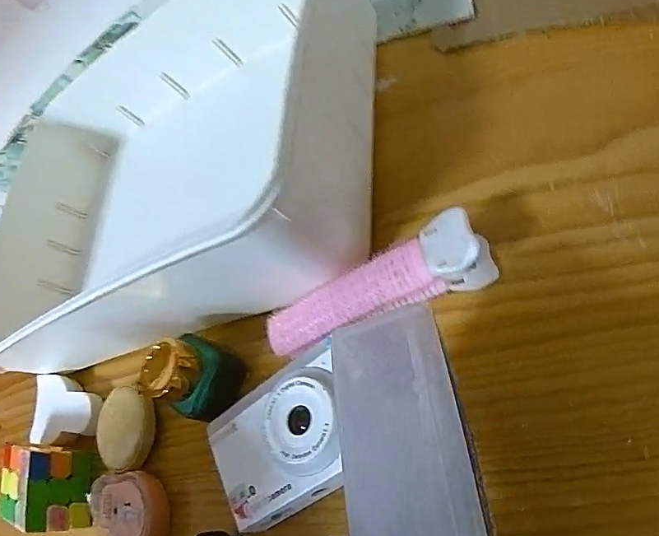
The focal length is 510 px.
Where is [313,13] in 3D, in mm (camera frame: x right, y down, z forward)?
(-13, -125, 225)

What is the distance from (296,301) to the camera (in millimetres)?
232

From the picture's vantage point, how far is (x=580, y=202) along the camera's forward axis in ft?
0.668

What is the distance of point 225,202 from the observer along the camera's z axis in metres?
0.329

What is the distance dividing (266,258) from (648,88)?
0.654ft

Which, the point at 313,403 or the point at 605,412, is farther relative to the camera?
the point at 313,403

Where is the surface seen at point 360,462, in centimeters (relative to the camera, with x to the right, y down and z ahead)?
(0.7, 4.7, 11.8)

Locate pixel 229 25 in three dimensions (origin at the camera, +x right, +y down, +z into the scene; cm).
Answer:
(-8.2, -18.9, 35.5)

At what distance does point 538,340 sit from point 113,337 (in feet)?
0.762

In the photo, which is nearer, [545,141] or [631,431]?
[631,431]

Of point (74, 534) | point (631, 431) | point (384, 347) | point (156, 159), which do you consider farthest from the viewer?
point (156, 159)

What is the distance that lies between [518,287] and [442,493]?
0.120 m

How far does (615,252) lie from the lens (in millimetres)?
186

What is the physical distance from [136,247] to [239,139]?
0.360 ft

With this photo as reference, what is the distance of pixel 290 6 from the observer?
0.340 meters

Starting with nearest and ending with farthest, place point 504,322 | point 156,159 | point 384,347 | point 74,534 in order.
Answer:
point 384,347 → point 504,322 → point 74,534 → point 156,159

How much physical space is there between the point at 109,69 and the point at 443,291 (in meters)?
0.348

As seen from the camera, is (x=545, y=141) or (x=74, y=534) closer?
(x=545, y=141)

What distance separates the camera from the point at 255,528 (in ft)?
0.686

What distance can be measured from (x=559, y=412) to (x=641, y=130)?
141 mm

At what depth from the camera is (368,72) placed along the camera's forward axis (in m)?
0.284

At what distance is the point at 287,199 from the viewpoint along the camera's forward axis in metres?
0.180

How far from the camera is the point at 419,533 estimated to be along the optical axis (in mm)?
101
